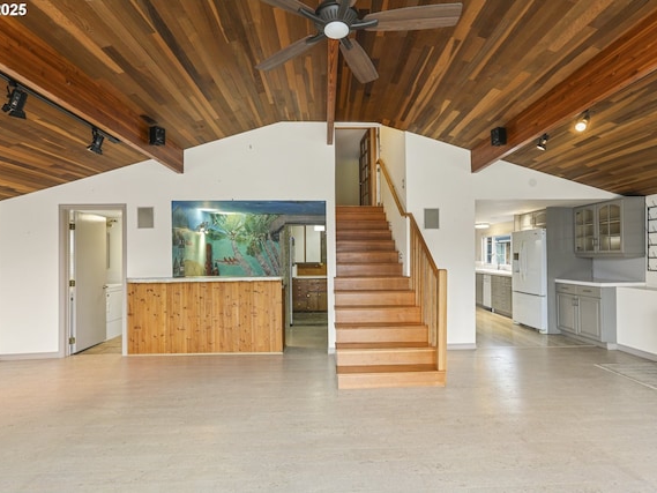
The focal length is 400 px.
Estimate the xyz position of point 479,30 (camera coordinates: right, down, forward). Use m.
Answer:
(1.14, -1.63, 2.95)

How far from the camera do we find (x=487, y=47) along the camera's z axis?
3134 mm

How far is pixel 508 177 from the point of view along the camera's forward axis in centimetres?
566

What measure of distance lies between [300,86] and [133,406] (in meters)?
3.68

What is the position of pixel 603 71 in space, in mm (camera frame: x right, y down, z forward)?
(2099, -1340, 2945)

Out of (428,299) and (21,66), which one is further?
(428,299)

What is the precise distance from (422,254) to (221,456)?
3.02m

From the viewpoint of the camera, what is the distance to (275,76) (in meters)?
4.16

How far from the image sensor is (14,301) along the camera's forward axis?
17.9ft

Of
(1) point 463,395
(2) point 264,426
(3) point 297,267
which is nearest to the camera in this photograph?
(2) point 264,426

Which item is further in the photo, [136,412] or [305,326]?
[305,326]

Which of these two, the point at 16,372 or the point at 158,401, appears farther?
the point at 16,372

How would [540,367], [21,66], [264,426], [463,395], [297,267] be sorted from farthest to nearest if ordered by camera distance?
1. [297,267]
2. [540,367]
3. [463,395]
4. [264,426]
5. [21,66]

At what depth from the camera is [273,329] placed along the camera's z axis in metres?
5.56

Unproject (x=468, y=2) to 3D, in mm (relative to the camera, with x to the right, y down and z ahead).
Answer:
(952, -1657, 2658)

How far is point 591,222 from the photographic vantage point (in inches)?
240

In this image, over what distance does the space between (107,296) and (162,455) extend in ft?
15.2

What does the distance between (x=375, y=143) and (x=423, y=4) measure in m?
5.11

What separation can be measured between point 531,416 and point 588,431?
1.36 feet

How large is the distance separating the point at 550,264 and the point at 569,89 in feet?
12.9

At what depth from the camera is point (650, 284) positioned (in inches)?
211

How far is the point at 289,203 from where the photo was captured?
5.74 meters

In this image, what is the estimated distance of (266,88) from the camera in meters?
4.44
